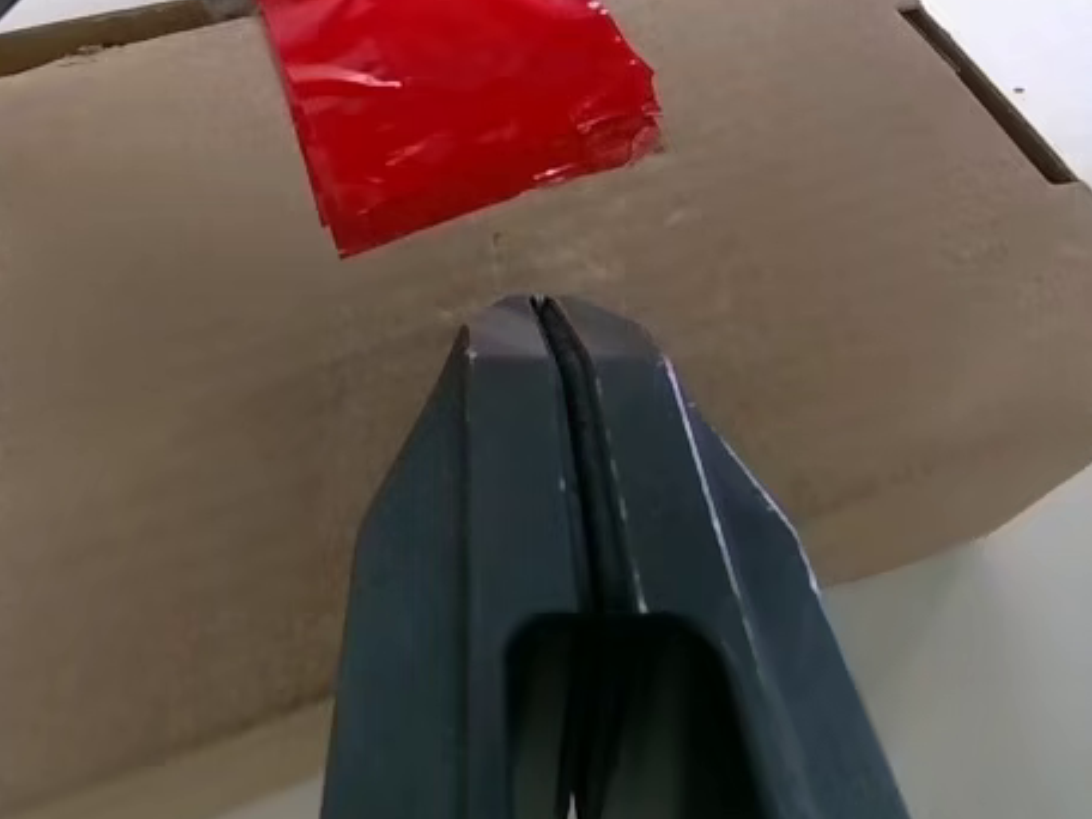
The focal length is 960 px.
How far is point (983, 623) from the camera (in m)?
0.137
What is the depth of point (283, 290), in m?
0.108
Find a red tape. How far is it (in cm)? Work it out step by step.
Position in the image: (458, 75)
Endpoints: (296, 123), (616, 30)
Size in the image = sqrt((616 - 296)**2 + (123 - 30)**2) = 333 px
Real size ~ 4.5 cm
Depth = focal length * real size / size in the image = 960 * 4.5 / 333 = 13.0 cm
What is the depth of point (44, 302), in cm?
10.9
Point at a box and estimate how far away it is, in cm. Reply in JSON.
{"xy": [140, 401], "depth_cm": 10.0}
